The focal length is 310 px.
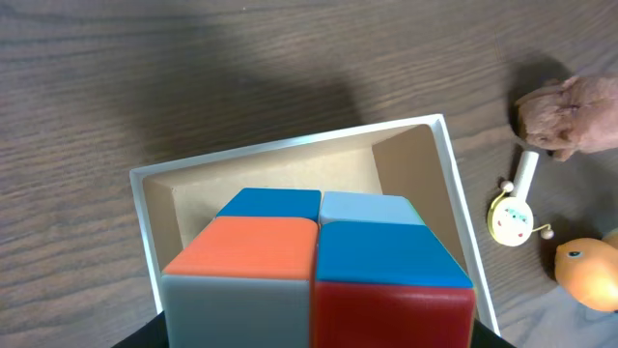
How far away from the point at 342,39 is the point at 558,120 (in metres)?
0.22

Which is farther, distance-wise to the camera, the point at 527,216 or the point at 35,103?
the point at 527,216

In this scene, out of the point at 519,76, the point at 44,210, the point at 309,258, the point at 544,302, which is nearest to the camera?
the point at 309,258

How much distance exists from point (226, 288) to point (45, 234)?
9.59 inches

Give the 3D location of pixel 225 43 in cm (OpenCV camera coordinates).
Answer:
(-7.5, -11.5, 27.3)

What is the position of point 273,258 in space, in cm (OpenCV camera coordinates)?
(-0.7, 1.6, 6.1)

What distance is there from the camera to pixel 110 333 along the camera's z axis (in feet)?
0.74

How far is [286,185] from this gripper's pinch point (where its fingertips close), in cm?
17.9

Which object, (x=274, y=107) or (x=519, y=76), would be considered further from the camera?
(x=519, y=76)

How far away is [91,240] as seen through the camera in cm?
23.0

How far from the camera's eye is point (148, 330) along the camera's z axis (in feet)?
0.20

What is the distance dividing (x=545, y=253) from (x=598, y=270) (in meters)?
0.05

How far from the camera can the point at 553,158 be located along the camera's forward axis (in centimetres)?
35.0

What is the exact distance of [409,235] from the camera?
0.233ft

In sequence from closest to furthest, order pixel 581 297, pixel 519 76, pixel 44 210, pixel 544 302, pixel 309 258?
1. pixel 309 258
2. pixel 44 210
3. pixel 581 297
4. pixel 544 302
5. pixel 519 76

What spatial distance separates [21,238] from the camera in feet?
0.72

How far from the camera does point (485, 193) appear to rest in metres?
0.33

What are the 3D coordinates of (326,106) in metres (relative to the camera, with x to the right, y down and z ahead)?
(0.014, -0.063, 0.290)

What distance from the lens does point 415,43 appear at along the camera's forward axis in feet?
1.06

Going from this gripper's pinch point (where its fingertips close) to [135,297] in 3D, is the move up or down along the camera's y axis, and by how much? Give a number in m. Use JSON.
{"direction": "down", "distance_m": 0.058}

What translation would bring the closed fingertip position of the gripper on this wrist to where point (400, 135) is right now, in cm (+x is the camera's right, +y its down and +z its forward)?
(6.9, -6.4, 14.6)

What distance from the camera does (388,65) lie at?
0.31 metres

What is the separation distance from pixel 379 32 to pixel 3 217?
1.136 feet

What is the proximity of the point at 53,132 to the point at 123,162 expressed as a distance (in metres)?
0.05

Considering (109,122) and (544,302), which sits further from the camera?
(544,302)

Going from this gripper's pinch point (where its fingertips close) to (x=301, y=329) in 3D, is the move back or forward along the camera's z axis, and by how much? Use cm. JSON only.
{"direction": "back", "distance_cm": 3.7}

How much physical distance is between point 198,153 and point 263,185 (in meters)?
0.06
